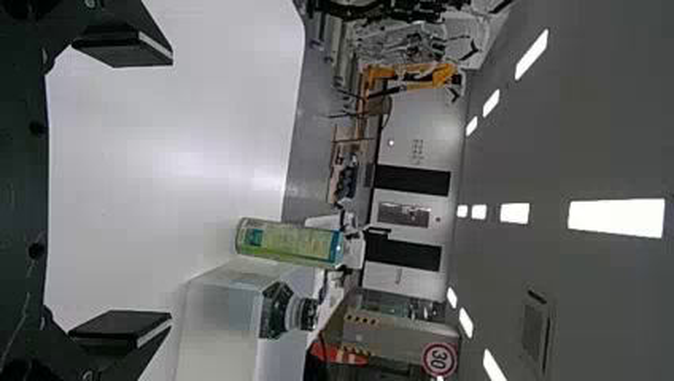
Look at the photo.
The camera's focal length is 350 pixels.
<question>From this vantage point, how far off is the surface at x=555, y=270? Report lengths in mm.</question>
<answer>3714 millimeters.</answer>
<question>At which pixel can you see the bin, and how far away, in mm?</question>
<answer>x=215, y=334, 375 millimeters</answer>
<question>Tell me how much more distant the surface at x=592, y=211 is than the dark bottle at x=278, y=310. Report lengths in mm.</question>
<answer>2692 millimeters.</answer>
